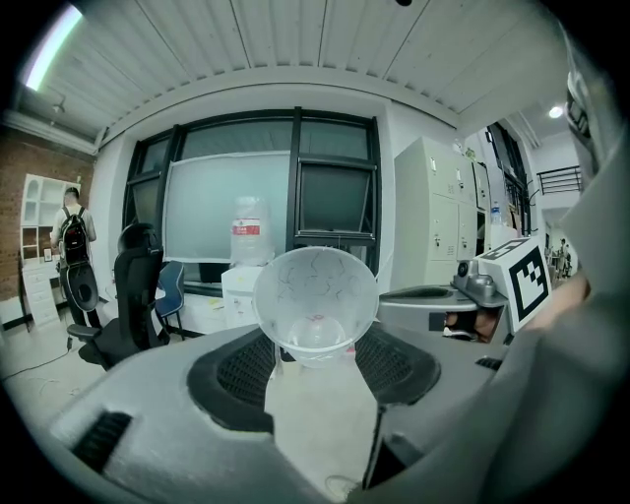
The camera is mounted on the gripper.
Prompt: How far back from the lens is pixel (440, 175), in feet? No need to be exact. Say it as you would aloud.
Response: three feet

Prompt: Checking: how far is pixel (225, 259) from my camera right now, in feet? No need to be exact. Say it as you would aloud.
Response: five feet

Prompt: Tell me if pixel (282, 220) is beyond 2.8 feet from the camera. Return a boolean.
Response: true

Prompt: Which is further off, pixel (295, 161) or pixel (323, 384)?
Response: pixel (295, 161)

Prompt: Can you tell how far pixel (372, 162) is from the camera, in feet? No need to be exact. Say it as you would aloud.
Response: five feet

